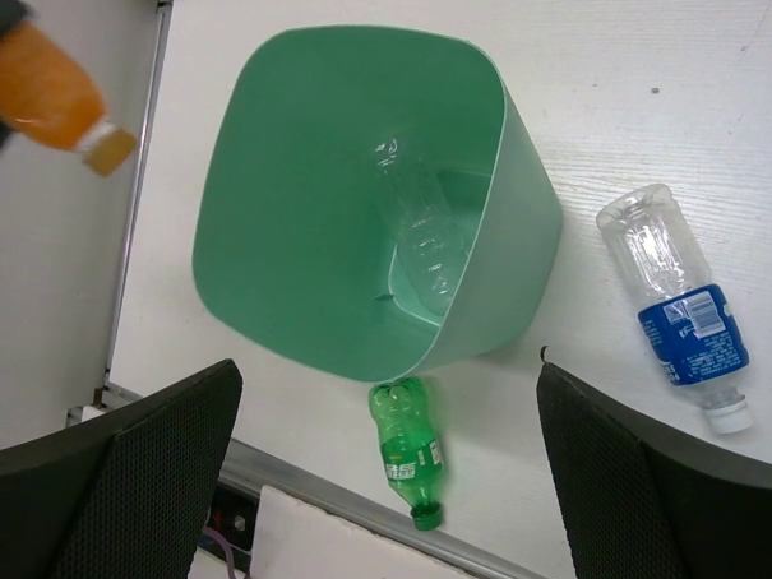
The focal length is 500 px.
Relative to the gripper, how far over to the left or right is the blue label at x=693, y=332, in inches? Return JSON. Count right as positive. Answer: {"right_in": 9.0}
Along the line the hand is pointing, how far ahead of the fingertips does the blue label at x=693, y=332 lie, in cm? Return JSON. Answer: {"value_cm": 15.4}
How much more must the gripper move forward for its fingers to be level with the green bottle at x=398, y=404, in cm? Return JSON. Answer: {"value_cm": 16.6}
